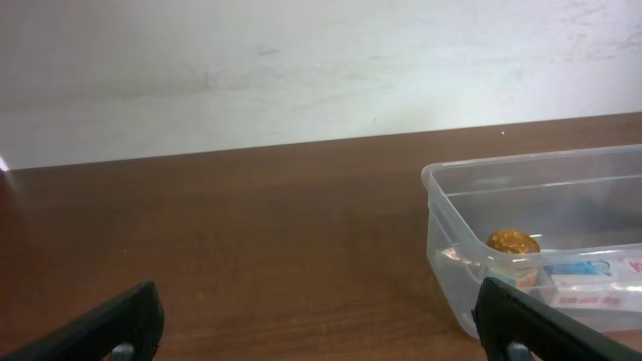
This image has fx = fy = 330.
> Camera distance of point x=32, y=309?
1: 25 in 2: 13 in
2
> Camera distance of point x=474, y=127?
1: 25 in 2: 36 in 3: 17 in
1
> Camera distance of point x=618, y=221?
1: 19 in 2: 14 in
2
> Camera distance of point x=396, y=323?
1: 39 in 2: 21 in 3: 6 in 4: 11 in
4
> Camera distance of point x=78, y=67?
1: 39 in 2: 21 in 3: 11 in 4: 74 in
2
